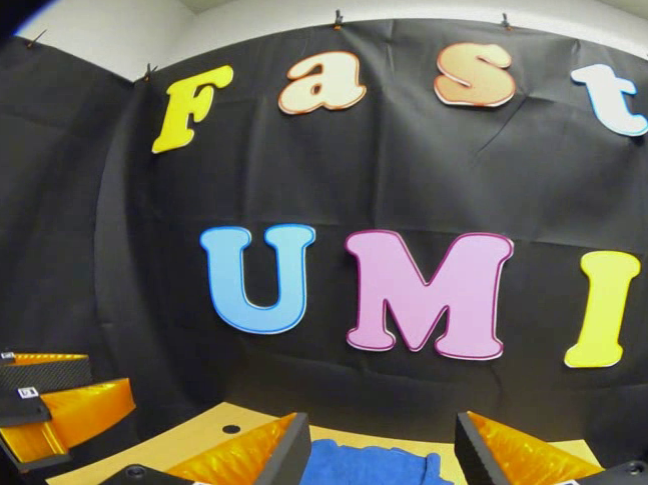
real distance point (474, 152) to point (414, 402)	65.7 centimeters
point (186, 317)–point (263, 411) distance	40.2 centimeters
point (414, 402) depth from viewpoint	64.8 centimeters
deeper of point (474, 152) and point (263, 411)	point (263, 411)
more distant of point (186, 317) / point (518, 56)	point (186, 317)
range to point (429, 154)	60.3 centimeters
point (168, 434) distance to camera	65.6 centimeters
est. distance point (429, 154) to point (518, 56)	37.8 centimeters
